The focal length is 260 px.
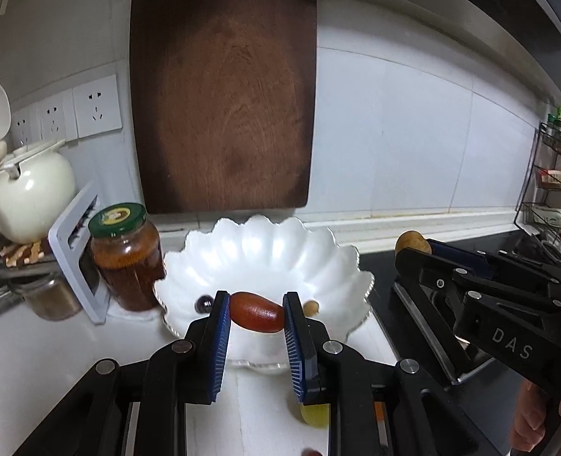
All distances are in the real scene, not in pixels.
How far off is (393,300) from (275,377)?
22.1 cm

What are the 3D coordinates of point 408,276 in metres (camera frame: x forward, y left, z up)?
(0.144, -0.080, -0.030)

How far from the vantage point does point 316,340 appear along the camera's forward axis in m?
0.081

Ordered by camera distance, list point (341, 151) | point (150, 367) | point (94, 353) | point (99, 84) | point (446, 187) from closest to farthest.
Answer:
1. point (150, 367)
2. point (94, 353)
3. point (99, 84)
4. point (341, 151)
5. point (446, 187)

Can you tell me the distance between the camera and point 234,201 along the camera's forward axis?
40.0 centimetres

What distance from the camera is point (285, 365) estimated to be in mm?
210

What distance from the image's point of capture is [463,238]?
0.539 metres

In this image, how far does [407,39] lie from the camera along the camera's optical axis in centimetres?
32.8

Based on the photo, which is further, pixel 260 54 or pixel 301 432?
pixel 260 54

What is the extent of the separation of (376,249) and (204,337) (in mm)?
463

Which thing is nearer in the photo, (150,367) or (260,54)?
(150,367)

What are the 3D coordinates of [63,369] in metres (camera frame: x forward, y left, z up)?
(0.213, 0.289, -0.194)

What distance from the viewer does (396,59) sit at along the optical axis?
1.142 ft

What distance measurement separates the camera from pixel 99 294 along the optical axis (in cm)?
29.7

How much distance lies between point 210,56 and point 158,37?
3.21 inches

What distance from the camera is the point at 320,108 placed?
37.9cm

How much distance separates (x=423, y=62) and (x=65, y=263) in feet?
2.118
